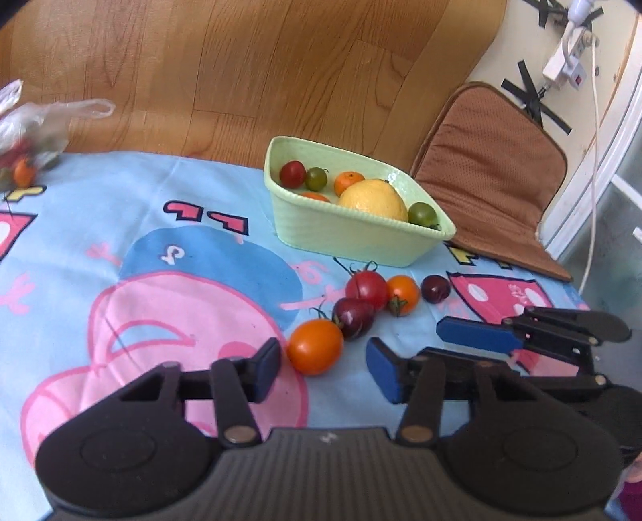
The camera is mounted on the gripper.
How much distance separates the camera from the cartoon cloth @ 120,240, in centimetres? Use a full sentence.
The distance from the camera to the cartoon cloth @ 120,240 is 18.3 centimetres.
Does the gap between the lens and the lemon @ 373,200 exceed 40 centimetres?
No
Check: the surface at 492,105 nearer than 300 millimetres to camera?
No
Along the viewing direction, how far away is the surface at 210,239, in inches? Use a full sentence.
In this image, the depth of the surface at 210,239 is roughly 8.5 inches.
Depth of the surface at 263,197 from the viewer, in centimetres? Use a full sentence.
Relative to the camera, the surface at 263,197 sits at a depth of 29.2 centimetres.
